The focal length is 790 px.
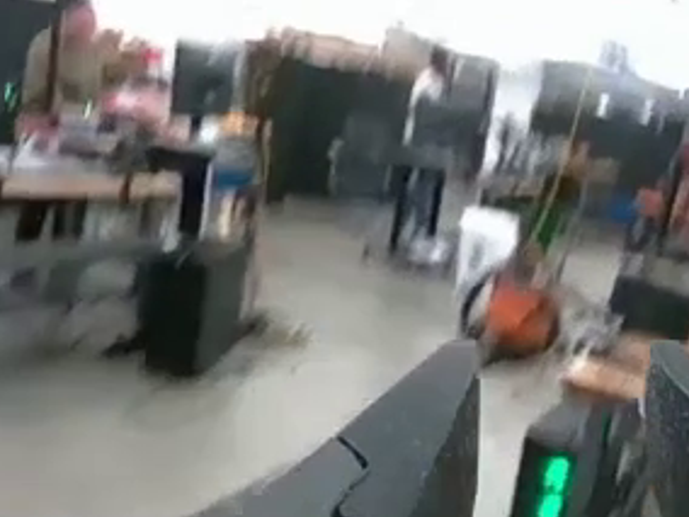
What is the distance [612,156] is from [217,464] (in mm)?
3672

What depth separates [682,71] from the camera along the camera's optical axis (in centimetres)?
510.3

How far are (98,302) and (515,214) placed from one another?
117.95 inches

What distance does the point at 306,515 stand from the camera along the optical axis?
0.062 m

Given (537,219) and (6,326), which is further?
(537,219)

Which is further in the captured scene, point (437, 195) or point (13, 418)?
point (437, 195)

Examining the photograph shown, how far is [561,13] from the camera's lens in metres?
5.406

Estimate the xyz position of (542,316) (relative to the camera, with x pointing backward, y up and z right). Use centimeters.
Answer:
(-481.1, -36.7, 124.2)

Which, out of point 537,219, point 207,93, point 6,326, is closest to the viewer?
point 6,326

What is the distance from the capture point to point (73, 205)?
3.899m

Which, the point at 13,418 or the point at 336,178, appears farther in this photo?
the point at 336,178

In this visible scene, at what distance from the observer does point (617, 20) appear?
5.238 m

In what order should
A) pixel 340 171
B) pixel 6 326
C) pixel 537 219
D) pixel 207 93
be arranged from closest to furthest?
pixel 6 326, pixel 207 93, pixel 537 219, pixel 340 171

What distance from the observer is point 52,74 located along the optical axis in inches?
176.25

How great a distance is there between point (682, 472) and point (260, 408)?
359.7 centimetres

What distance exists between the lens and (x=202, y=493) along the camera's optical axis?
9.363 ft

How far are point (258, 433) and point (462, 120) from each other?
3.319 meters

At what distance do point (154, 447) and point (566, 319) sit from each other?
2806 millimetres

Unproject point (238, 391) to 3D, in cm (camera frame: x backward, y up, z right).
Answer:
(-375.7, -60.7, -45.7)

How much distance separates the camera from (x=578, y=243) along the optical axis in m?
5.608

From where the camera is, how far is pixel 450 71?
5.867m

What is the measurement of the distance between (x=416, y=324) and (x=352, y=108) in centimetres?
196.4

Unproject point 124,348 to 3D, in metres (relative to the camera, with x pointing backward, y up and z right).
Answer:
(-4.071, -0.430, -1.027)
